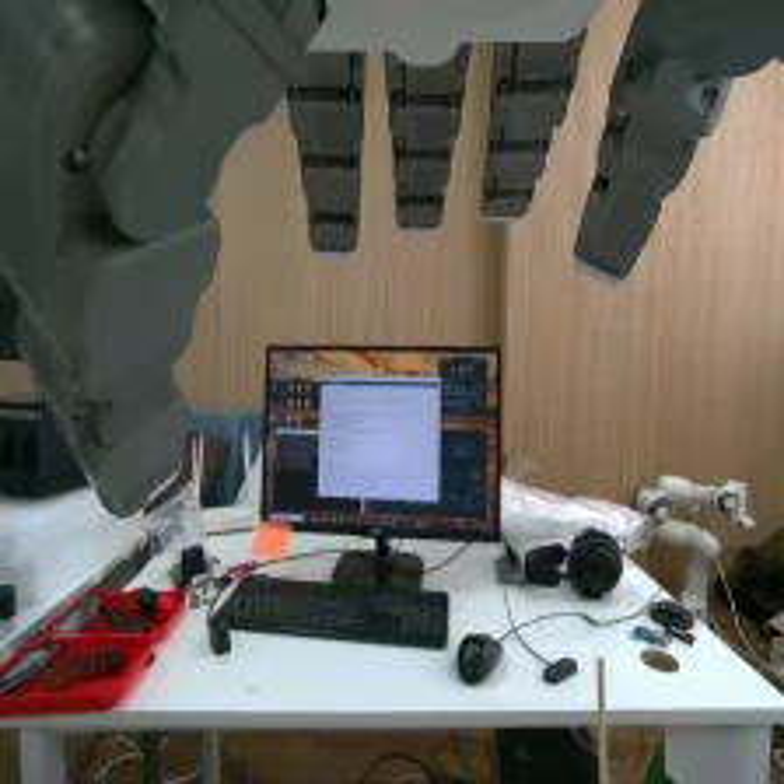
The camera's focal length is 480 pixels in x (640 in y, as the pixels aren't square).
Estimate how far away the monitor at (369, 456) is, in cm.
108.1
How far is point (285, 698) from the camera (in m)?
0.719
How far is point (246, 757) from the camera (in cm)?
164.6
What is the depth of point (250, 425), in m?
2.515
